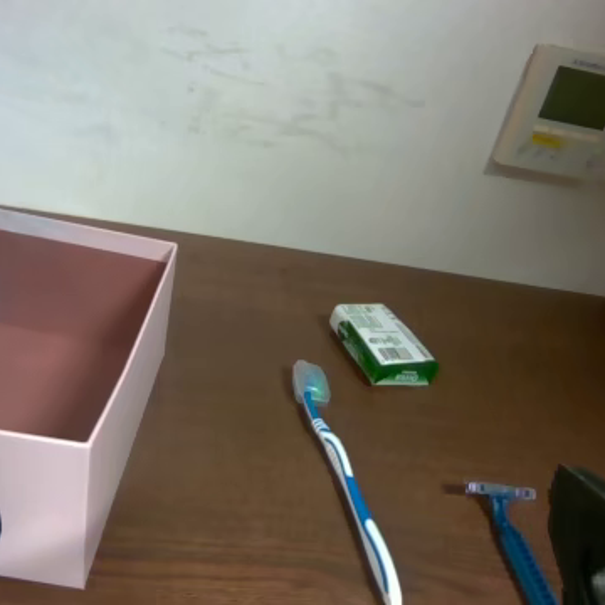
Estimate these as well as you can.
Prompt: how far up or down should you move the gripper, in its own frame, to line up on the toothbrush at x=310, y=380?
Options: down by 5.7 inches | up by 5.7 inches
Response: down by 5.7 inches

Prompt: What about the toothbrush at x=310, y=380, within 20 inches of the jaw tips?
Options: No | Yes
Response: Yes

